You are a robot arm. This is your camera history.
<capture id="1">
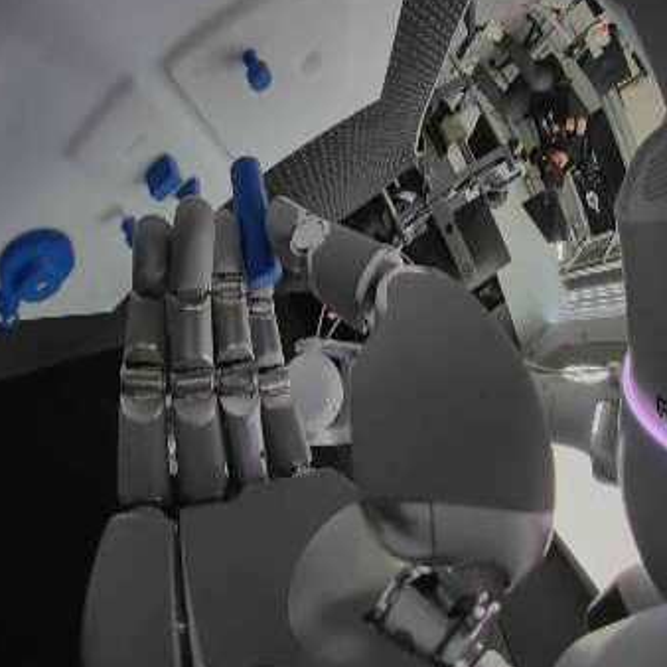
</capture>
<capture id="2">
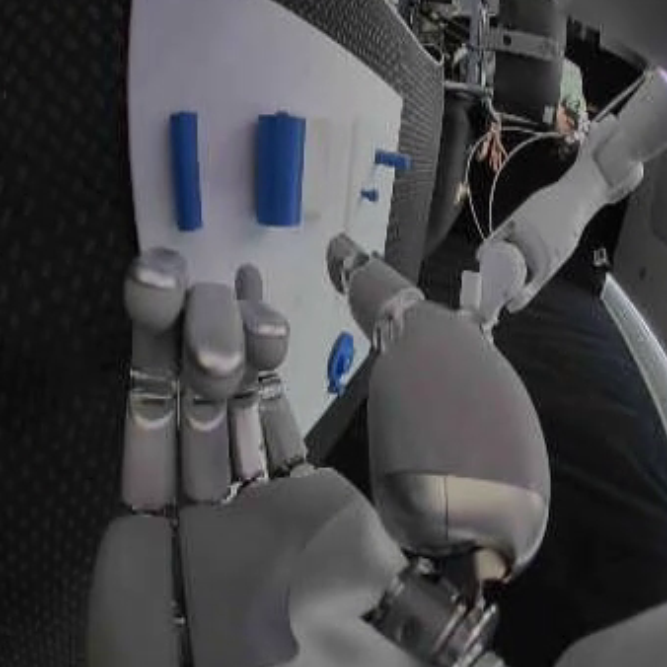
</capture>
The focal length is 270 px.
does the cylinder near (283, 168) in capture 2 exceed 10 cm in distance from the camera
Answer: Yes
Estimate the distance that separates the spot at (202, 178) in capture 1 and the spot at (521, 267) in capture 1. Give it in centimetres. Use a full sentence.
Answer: Going straight from the spot at (202, 178) in capture 1 to the spot at (521, 267) in capture 1 covers 358.5 cm.
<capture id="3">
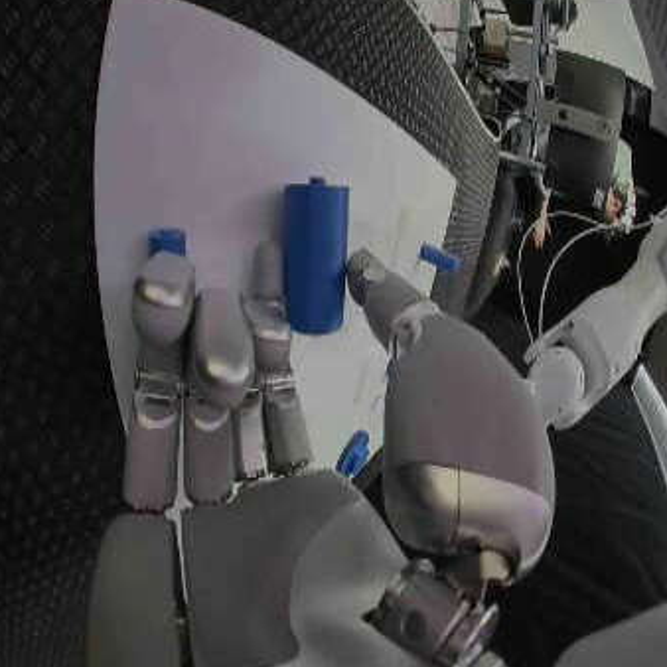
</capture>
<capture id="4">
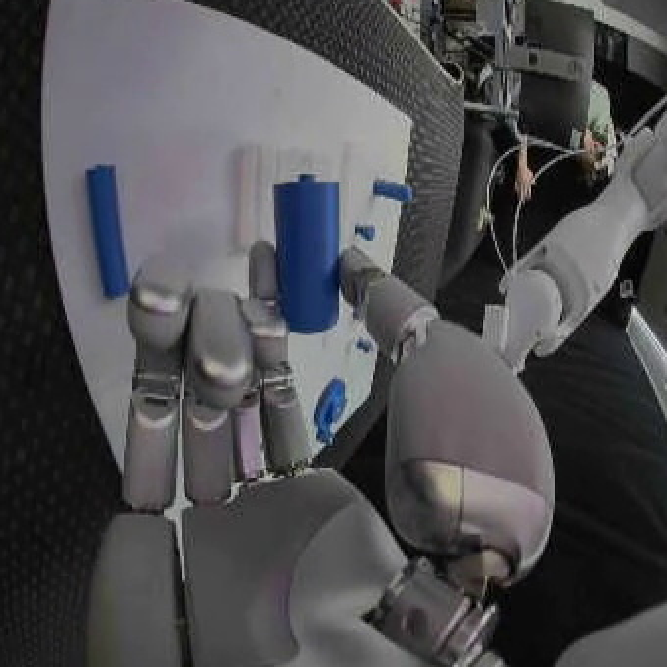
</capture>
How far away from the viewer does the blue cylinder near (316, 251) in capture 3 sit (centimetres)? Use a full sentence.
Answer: From the lens, the blue cylinder near (316, 251) in capture 3 is about 12.3 cm away.
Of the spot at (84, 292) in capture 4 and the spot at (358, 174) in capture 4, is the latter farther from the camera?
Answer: Yes
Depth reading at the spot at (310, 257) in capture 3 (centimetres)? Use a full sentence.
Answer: Seen from the camera, the spot at (310, 257) in capture 3 lies at a depth of 12.4 cm.
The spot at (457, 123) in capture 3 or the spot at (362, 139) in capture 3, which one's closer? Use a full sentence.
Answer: Between the spot at (362, 139) in capture 3 and the spot at (457, 123) in capture 3, the lens is nearest to the spot at (362, 139) in capture 3.
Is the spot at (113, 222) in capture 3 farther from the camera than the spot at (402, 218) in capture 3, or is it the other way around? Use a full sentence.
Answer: Between the spot at (113, 222) in capture 3 and the spot at (402, 218) in capture 3, the one lying at greater depth is the spot at (402, 218) in capture 3.
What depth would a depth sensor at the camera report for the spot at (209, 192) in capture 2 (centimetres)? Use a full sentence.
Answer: Looking through the camera, the spot at (209, 192) in capture 2 is about 14.1 cm away.
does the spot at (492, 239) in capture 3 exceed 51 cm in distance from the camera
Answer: Yes
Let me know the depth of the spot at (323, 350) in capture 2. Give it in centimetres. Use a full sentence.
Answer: The spot at (323, 350) in capture 2 appears at a camera distance of 33.9 cm.
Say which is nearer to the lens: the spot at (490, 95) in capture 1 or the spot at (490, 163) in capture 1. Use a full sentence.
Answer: Between the spot at (490, 95) in capture 1 and the spot at (490, 163) in capture 1, the one that comes first in depth is the spot at (490, 163) in capture 1.
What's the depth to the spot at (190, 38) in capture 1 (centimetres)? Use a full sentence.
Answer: The camera's distance to the spot at (190, 38) in capture 1 comes out to 8.6 cm.
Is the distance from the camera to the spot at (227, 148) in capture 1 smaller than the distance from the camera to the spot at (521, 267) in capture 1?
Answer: Yes
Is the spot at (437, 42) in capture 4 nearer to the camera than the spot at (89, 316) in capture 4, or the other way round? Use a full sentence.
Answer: Between the spot at (89, 316) in capture 4 and the spot at (437, 42) in capture 4, the lens is nearest to the spot at (89, 316) in capture 4.
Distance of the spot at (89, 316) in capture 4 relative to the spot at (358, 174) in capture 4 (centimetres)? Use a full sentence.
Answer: Measured in 3D, the distance from the spot at (358, 174) in capture 4 to the spot at (89, 316) in capture 4 is 24.4 cm.
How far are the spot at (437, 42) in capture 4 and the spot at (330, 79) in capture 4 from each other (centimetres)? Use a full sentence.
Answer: The Euclidean distance from the spot at (437, 42) in capture 4 to the spot at (330, 79) in capture 4 measures 118.5 cm.
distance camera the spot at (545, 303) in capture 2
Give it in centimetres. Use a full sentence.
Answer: Seen from the camera, the spot at (545, 303) in capture 2 lies at a depth of 176.5 cm.
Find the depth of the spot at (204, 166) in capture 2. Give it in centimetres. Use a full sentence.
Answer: Along the camera's viewing axis, the spot at (204, 166) in capture 2 is 13.2 cm out.
